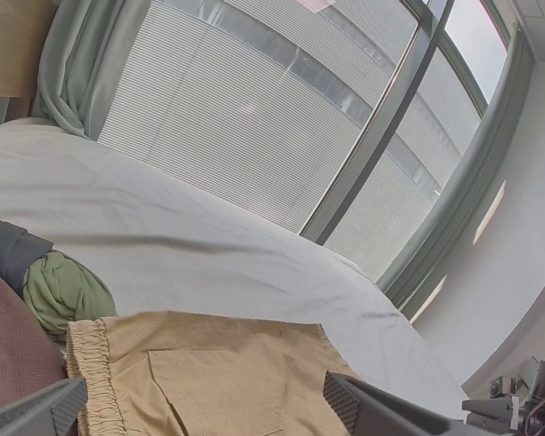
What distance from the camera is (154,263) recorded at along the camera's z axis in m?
0.39

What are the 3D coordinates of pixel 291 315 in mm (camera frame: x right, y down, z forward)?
(47, 206, 525)

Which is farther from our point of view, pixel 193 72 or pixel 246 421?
pixel 193 72

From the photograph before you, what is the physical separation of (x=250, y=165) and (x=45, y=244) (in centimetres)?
115.4

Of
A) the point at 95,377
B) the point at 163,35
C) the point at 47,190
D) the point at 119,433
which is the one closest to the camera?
the point at 119,433

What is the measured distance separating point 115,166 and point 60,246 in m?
0.55

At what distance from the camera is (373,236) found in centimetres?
170.1

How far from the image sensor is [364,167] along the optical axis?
1.46m

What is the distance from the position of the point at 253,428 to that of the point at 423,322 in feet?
7.19

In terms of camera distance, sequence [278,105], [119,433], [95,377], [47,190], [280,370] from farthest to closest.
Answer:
[278,105] → [47,190] → [280,370] → [95,377] → [119,433]

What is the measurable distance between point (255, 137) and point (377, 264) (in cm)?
121.4

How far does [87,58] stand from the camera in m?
0.71

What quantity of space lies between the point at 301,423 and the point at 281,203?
1.28m

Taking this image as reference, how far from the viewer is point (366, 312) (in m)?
0.86

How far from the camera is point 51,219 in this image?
30.9cm

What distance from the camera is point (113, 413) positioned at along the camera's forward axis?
122 mm

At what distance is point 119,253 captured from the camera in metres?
0.36

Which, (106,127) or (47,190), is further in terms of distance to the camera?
(106,127)

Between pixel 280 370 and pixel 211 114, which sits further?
pixel 211 114

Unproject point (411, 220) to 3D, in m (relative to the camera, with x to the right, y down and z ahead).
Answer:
(0.987, 0.000, 1.765)

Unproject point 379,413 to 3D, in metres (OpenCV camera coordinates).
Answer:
(0.035, 0.054, 0.060)

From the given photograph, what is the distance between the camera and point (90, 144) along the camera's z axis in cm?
81.6

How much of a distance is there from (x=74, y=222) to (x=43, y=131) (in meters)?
0.61
